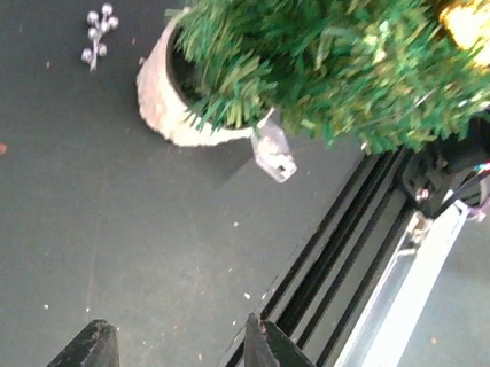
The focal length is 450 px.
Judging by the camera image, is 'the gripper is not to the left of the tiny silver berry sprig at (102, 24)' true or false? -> True
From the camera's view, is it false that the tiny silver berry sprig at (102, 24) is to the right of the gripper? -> Yes
